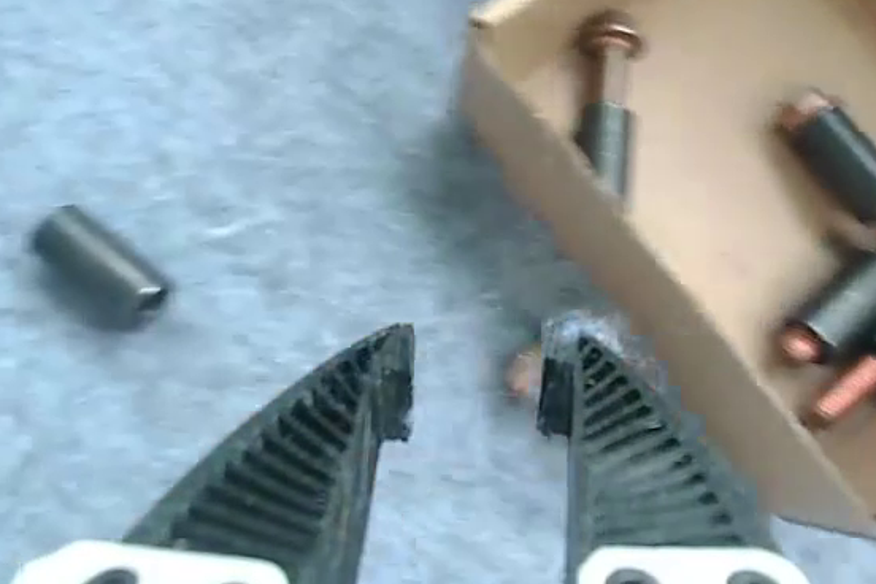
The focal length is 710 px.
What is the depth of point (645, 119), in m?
0.232
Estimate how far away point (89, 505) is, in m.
0.181
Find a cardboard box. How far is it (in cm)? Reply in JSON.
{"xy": [570, 170], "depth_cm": 18.0}
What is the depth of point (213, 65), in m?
0.221
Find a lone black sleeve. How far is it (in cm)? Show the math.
Pixel: (99, 264)
Edges: (50, 215), (153, 315)
Span in pixels = sqrt((153 - 50)^2 + (315 - 215)^2) = 144 px
Real span ≈ 3.7 cm
Distance = focal length * real span / span in pixels = 710 * 3.7 / 144 = 18.2 cm
